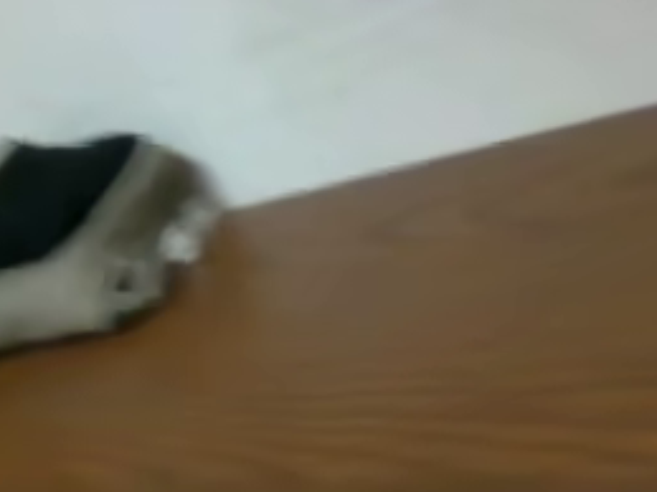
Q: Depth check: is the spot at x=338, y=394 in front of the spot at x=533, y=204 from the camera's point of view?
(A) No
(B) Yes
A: (B)
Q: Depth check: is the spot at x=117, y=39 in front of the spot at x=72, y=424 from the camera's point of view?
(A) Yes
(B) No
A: (B)
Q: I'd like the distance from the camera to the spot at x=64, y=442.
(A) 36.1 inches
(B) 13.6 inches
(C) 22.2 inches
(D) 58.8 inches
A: (C)
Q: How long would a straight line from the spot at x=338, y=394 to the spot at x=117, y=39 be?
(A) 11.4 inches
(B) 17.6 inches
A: (B)
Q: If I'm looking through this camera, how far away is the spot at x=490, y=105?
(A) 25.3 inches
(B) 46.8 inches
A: (A)
